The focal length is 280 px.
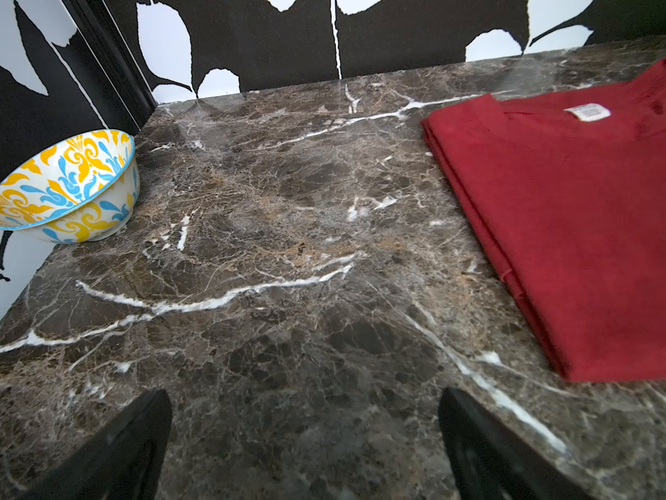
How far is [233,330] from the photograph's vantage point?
0.179 meters

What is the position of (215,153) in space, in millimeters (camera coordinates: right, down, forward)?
(-135, -103, 305)

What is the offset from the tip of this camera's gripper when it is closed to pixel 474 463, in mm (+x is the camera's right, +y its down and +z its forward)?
(51, 10, -8)

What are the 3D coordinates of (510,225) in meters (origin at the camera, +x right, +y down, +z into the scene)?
(0.115, -0.015, 0.196)

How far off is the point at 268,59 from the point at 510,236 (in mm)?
353

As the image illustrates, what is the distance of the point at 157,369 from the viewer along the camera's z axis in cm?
16.7

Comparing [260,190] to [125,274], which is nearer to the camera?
[125,274]

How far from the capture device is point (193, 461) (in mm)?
138

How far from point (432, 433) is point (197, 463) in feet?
0.388

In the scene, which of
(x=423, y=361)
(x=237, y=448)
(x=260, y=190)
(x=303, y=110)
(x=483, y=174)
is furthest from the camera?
(x=303, y=110)

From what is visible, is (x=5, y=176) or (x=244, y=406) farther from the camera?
(x=5, y=176)

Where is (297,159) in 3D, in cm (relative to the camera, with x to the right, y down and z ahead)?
(-3.8, -8.8, 28.5)

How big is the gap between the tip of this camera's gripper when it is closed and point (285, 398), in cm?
6.6

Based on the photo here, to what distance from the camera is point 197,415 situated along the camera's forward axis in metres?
0.151

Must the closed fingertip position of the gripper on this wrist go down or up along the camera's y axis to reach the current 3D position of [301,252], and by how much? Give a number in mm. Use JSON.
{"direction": "up", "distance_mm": 47}

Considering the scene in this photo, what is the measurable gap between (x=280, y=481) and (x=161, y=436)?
73mm

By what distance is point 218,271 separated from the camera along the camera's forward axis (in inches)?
8.20

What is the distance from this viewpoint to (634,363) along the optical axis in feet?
0.475

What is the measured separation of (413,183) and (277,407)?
194 mm

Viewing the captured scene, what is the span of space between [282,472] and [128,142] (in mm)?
280

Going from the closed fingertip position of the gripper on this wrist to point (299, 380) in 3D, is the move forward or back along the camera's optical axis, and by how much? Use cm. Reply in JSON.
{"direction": "forward", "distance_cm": 6.3}

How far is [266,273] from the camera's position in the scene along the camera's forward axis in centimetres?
20.4

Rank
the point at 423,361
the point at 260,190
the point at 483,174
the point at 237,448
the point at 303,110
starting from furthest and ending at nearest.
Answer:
the point at 303,110 → the point at 260,190 → the point at 483,174 → the point at 423,361 → the point at 237,448

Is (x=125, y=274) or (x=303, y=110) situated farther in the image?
(x=303, y=110)

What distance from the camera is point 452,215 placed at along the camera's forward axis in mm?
225

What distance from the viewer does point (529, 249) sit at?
184mm

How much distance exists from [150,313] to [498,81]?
0.414m
